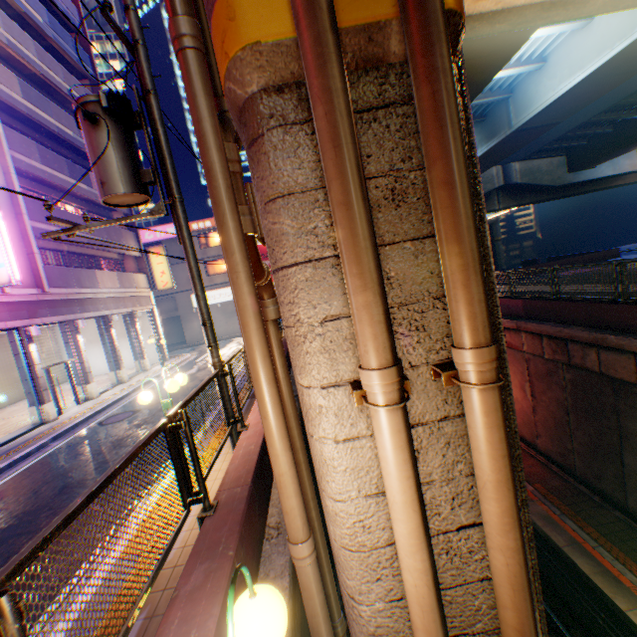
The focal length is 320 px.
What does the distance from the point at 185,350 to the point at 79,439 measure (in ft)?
67.0

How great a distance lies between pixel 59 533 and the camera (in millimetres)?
2051

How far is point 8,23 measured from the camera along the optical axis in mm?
15648

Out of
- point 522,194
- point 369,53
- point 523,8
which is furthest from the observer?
point 522,194

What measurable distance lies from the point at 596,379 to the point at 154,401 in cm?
1718

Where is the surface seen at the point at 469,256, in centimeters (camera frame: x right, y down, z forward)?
(77, -32, 162)

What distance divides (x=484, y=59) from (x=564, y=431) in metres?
13.0

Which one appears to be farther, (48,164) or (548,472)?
(48,164)

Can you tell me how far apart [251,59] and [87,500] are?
3115mm

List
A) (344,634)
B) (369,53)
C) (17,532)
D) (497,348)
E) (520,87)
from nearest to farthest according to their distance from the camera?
(497,348)
(369,53)
(344,634)
(17,532)
(520,87)

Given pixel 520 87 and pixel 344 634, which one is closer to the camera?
pixel 344 634

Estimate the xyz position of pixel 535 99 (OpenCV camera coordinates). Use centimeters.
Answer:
(766, -773, 1122)

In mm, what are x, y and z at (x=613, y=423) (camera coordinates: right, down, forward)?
(9512, 3384, 10266)

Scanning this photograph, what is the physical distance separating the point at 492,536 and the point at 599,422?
1259 centimetres

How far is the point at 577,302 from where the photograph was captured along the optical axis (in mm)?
10875

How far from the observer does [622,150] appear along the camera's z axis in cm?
1995

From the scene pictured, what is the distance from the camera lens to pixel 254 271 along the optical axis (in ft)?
9.11

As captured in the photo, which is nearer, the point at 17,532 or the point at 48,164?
the point at 17,532

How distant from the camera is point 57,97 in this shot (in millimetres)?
19922

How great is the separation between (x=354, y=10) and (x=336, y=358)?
1.95m

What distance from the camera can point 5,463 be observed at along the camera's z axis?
9883mm

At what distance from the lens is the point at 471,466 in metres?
2.14

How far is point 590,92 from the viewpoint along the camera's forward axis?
10.5 m
